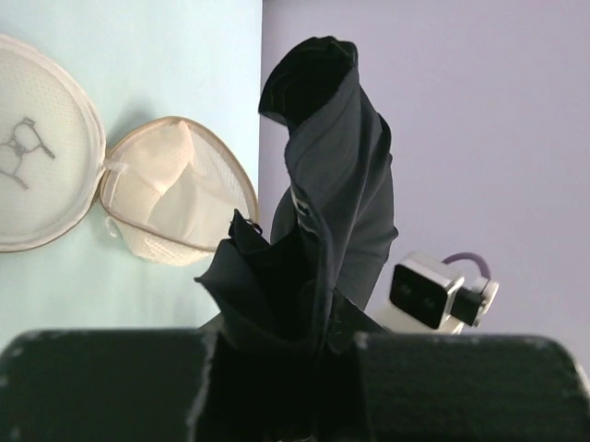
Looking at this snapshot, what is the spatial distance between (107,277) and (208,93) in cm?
32.5

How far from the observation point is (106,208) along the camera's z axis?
345 mm

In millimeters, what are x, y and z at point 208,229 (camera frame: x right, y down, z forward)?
(-113, 13, 469)

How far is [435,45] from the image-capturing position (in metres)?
0.727

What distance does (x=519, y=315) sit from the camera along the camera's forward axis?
0.684 meters

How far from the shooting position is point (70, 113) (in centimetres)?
32.2

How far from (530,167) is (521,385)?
781mm

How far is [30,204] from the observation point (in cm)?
29.3

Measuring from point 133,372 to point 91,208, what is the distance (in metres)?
0.371

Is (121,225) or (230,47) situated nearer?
(121,225)

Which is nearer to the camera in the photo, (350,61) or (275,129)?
(350,61)

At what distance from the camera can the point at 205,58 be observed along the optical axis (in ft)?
1.803

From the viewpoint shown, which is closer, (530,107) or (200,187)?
(200,187)

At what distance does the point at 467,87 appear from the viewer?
2.329ft

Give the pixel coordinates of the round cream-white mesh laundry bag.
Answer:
(176, 212)

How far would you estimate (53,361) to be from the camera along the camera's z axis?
0.033m

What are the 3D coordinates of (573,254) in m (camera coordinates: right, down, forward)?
(0.515, 0.065, 0.660)
